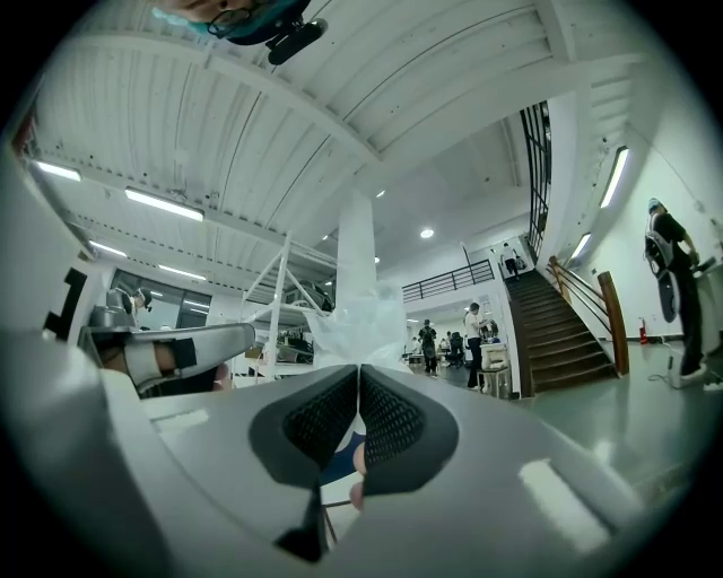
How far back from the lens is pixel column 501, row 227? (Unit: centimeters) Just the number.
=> 484.8
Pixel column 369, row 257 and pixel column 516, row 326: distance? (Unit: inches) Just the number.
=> 84.2
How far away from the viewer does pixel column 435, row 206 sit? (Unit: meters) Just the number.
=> 5.391
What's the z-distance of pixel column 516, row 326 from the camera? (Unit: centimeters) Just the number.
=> 174.5
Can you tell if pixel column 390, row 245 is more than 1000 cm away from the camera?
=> No.
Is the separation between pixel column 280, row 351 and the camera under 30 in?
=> No.
